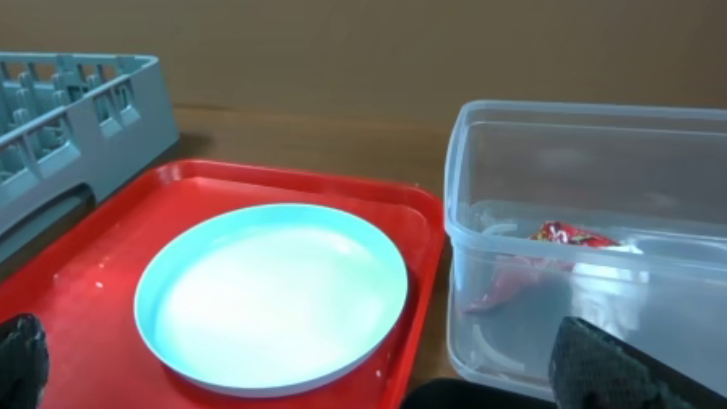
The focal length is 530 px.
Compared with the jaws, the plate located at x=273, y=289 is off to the left.
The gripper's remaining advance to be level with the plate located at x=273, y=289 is 23 centimeters.
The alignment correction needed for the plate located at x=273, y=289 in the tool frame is 2 centimeters to the left and 18 centimeters down.
